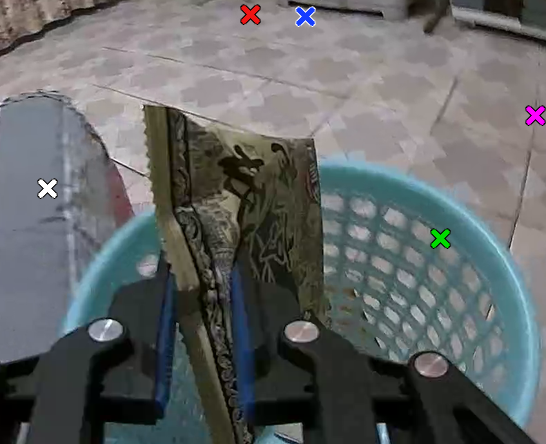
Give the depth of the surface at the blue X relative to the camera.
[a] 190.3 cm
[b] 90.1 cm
a
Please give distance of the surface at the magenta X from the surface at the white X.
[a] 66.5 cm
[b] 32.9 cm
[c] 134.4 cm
c
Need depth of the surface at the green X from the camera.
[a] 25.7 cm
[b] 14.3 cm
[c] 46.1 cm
a
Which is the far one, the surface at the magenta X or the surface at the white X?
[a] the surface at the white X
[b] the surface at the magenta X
b
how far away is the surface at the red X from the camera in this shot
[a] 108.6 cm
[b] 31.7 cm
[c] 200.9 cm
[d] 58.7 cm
c
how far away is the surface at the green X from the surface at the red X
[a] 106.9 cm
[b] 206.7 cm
b
